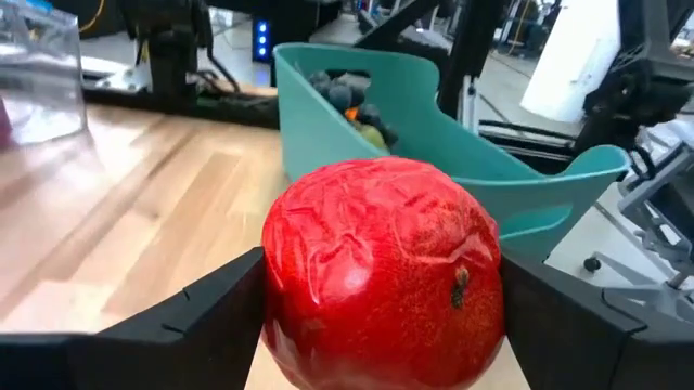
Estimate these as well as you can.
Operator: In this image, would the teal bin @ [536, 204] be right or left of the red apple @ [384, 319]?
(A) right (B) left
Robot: A
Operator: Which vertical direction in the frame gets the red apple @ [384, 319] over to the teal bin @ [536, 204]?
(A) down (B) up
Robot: B
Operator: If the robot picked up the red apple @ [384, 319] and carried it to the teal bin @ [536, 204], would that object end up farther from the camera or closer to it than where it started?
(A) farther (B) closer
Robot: A
